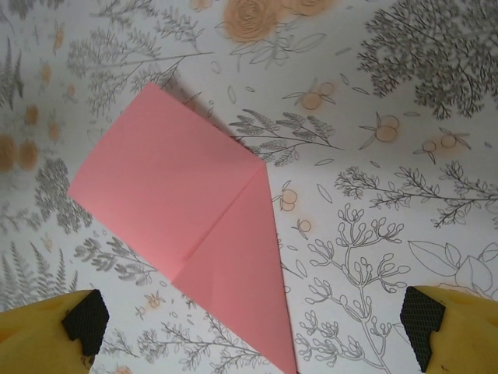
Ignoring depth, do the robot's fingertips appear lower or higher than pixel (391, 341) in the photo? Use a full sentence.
In the photo, the robot's fingertips appear higher than pixel (391, 341).

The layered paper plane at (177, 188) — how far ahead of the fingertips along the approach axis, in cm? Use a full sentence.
In the gripper's forward direction, the gap from the tips to the layered paper plane at (177, 188) measures 11.0 centimetres.

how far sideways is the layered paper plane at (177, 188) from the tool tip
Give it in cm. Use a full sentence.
With respect to the gripper tips, the lateral displacement of the layered paper plane at (177, 188) is 4.9 centimetres to the left.

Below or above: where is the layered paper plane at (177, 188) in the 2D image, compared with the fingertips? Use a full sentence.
The layered paper plane at (177, 188) appears above the fingertips in the 2D image.

